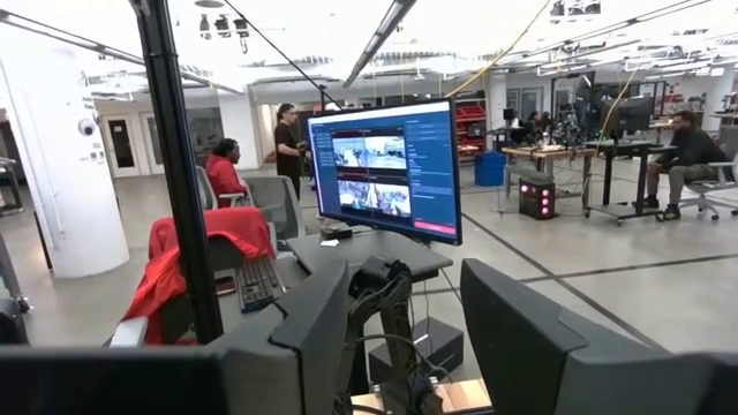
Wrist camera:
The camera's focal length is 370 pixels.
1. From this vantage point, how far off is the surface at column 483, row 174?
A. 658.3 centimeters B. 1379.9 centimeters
A.
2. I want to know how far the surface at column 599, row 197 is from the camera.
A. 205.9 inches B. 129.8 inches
A.
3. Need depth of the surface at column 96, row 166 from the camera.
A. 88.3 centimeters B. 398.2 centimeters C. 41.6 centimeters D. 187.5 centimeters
B.
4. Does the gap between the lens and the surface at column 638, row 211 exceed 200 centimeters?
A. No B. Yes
B.
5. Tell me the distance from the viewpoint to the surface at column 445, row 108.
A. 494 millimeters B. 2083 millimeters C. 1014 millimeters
C.
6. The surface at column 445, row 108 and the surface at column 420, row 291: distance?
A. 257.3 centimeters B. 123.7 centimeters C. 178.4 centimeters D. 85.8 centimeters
A.
